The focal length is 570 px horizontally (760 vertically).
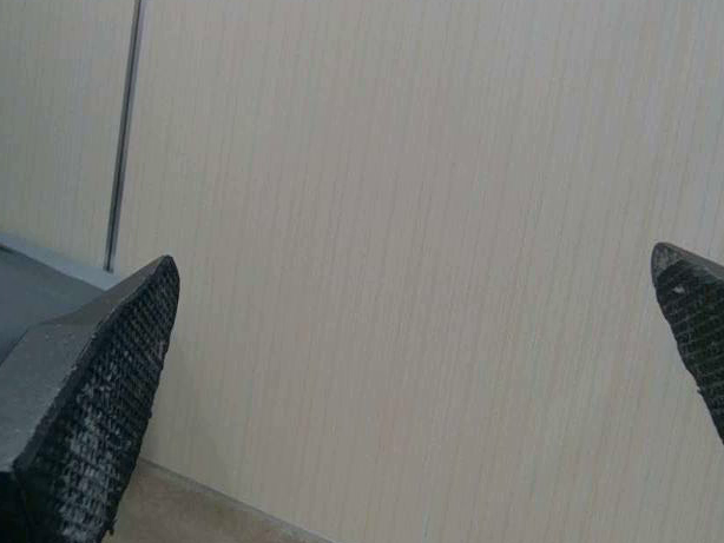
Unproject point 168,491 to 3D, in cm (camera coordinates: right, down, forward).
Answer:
(-38.2, 32.8, 115.3)

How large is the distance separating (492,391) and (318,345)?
327 millimetres

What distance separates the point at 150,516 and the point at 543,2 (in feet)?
3.203

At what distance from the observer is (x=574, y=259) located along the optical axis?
3.179ft

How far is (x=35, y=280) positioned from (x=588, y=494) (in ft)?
3.313

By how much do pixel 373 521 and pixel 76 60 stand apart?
3.026 feet

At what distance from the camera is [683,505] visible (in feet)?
3.139

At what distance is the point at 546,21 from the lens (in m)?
0.950

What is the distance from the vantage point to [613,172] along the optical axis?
3.090 feet

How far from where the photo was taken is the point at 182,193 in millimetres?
1154

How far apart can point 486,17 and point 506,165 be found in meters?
0.193

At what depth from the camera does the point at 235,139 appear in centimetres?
111.6

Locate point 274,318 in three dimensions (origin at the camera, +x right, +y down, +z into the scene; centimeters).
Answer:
(-16.8, 6.9, 112.5)

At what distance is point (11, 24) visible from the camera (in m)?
1.219

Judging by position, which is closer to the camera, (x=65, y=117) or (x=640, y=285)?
(x=640, y=285)

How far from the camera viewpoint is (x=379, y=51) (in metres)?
1.028

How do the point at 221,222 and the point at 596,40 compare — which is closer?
the point at 596,40

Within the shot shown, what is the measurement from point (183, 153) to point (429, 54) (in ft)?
1.658

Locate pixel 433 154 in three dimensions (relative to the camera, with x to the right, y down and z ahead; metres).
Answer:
(0.128, -0.154, 1.018)

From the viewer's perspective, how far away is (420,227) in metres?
1.035

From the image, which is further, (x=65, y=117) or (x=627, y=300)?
(x=65, y=117)
